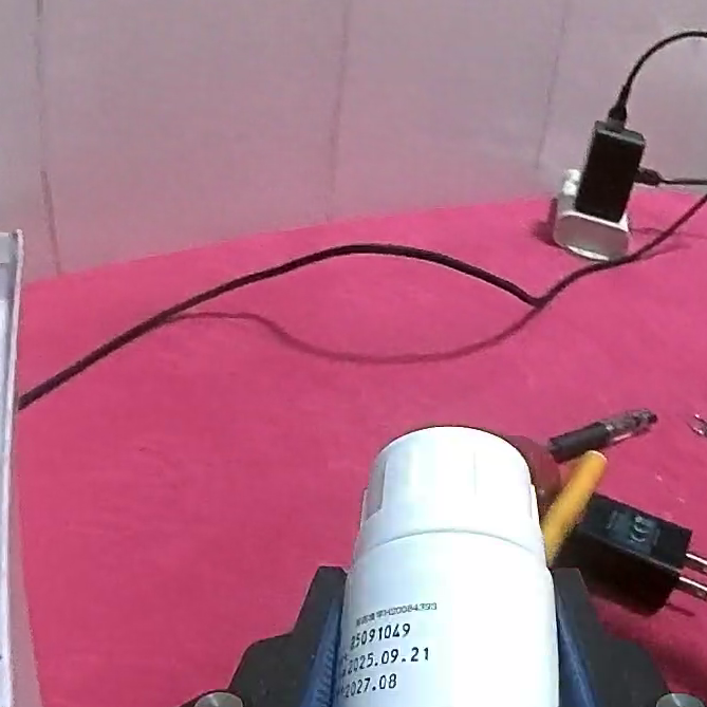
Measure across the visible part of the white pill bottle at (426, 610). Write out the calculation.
Real span ≈ 3.3 cm
Edges: (343, 610), (556, 610)
Apparent span = 556 − 343 = 213 px
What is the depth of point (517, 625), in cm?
9.2
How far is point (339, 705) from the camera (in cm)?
8.9
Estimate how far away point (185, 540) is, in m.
0.223
